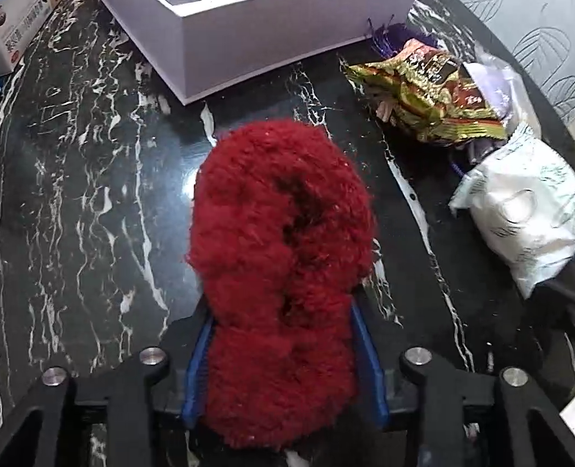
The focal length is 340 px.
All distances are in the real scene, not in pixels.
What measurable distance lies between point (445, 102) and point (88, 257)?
0.184 metres

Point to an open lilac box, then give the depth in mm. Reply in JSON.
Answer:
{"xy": [283, 18], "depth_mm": 167}

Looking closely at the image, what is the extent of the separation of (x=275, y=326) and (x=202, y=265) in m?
0.027

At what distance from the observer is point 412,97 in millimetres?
160

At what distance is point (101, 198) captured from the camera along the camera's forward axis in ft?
0.484

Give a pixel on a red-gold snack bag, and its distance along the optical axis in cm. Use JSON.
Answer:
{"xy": [425, 95], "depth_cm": 15.3}

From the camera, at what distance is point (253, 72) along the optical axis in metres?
0.193

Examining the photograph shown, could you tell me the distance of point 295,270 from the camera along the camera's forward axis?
9.9 centimetres

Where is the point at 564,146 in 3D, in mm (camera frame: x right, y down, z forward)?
(275, -78, 243)

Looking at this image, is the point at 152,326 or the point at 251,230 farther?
the point at 152,326

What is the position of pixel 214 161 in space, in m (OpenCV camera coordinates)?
(-0.022, -0.021, 0.099)

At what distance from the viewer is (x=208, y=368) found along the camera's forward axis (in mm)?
90

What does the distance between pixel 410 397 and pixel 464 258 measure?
12.2 centimetres

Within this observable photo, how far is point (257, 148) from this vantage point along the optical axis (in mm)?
97

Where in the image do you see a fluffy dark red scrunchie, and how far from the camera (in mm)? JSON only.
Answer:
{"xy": [279, 272], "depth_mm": 95}

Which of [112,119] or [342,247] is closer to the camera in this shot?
[342,247]

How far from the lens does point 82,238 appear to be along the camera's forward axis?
0.138 m

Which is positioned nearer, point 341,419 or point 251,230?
point 251,230

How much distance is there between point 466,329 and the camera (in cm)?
15.2

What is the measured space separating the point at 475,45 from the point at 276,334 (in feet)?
1.182
